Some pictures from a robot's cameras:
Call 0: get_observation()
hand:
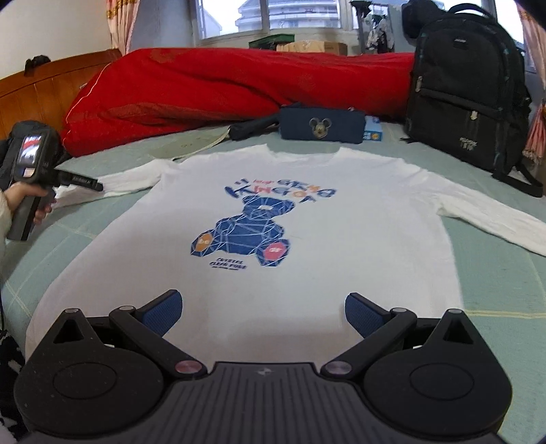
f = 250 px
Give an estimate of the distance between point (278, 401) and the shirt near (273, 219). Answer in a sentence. The segment joining point (278, 401) and the shirt near (273, 219) has a length of 0.241 metres.
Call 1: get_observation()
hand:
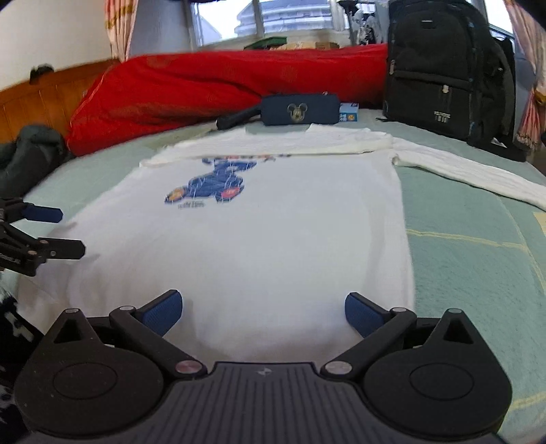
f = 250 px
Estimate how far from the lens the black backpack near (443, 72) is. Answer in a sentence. The z-distance from the camera to the black backpack near (443, 72) is 0.391 metres.
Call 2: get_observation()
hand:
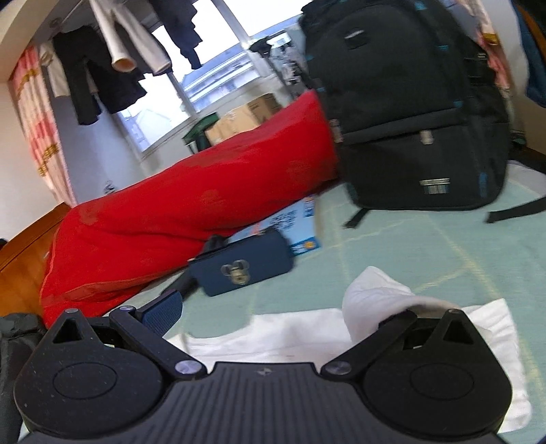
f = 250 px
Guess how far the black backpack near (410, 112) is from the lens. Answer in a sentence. The camera sees the black backpack near (410, 112) at a depth of 0.298 metres.
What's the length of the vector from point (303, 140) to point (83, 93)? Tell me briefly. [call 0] The distance from point (303, 140) to point (83, 93) is 1.169 metres.
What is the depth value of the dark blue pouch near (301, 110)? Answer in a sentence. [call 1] As far as I can tell, the dark blue pouch near (301, 110) is 0.560 metres from the camera.
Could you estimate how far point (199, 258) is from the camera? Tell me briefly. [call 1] Point (199, 258) appears at a camera distance of 0.194 metres.
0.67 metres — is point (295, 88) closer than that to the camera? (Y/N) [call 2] N
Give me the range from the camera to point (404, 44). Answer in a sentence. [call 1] Relative to the camera, point (404, 44) sits at a depth of 0.446 metres.
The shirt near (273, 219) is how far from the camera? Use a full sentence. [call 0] The distance between the camera and the shirt near (273, 219) comes out to 0.280 metres.
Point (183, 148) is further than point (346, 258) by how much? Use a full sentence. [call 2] The distance from the camera to point (183, 148) minus the distance to point (346, 258) comes out to 1.940 metres.
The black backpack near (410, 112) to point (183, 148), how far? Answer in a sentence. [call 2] The segment joining the black backpack near (410, 112) and point (183, 148) has a length of 2.339 metres.
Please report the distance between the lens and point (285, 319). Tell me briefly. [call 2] Point (285, 319) lies at roughly 0.303 metres from the camera.
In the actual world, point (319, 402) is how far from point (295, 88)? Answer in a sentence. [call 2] The direct distance between point (319, 402) and point (295, 88) works out to 1.873 metres.
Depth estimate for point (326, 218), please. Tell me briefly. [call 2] Point (326, 218) has a depth from the camera of 0.497 metres.
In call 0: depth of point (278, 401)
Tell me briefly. Point (278, 401) lies at roughly 0.045 metres from the camera.
